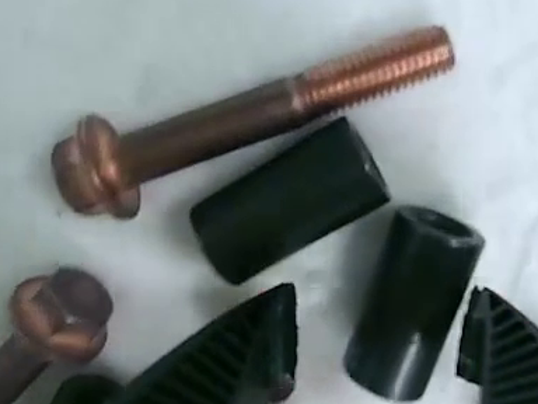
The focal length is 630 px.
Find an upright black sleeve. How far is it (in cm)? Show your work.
Pixel: (412, 305)
Edges: (378, 395), (445, 215)
Size in the image = √((445 - 378)² + (395 - 215)²) = 192 px
True size ≈ 3.7 cm
Distance from the camera = focal length · true size / size in the image = 630 · 3.7 / 192 = 12.1 cm
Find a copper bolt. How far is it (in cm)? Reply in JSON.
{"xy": [251, 121], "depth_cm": 11.4}
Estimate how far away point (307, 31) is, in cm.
11.9
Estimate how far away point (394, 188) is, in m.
0.13
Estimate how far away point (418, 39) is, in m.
0.11
